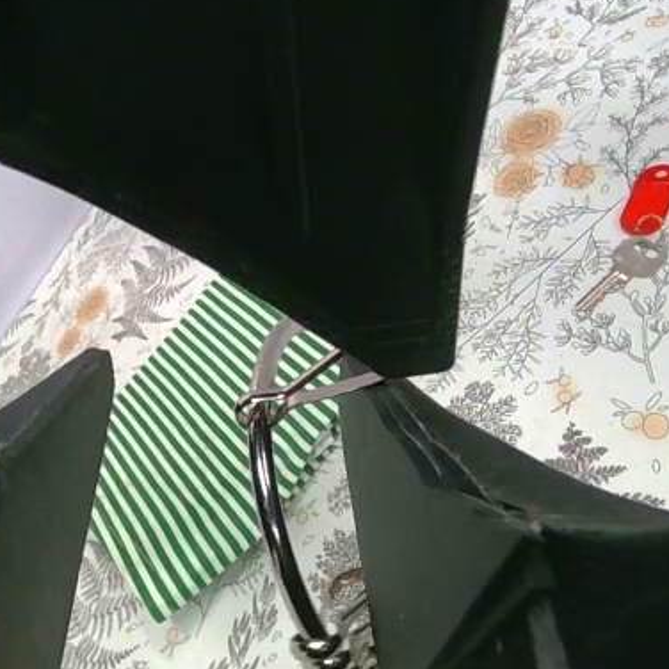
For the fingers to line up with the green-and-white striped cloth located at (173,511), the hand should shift 3.7 centimetres left.
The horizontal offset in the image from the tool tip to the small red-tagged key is 23.8 centimetres right.
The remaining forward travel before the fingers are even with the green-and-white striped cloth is 8.5 centimetres.
